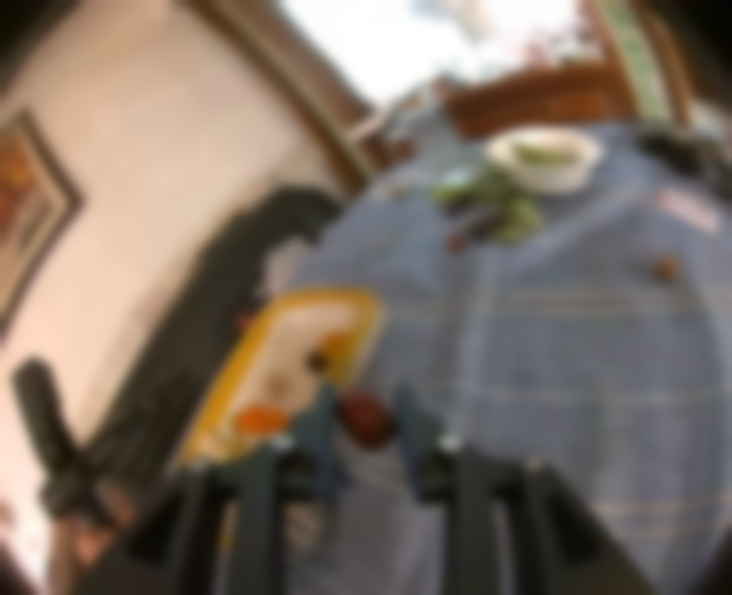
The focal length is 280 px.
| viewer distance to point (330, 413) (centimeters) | 9.8 |
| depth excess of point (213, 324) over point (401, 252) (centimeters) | 64.7 |
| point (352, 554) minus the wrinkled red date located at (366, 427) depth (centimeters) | 4.5 |
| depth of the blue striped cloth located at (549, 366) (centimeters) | 16.3 |
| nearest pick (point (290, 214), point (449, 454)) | point (449, 454) |
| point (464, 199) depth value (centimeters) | 35.7 |
